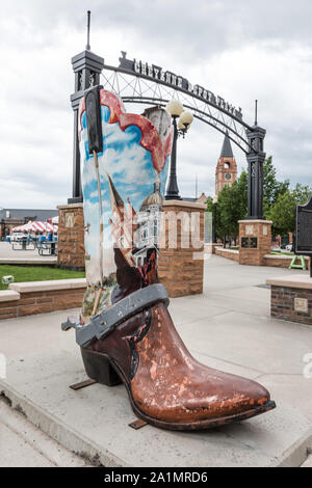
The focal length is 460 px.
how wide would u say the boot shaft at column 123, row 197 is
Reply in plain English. It's about 0.59 m across.
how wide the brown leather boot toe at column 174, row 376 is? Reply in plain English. 0.53 m
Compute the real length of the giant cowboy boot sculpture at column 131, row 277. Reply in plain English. I'd put the giant cowboy boot sculpture at column 131, row 277 at 2.54 m.
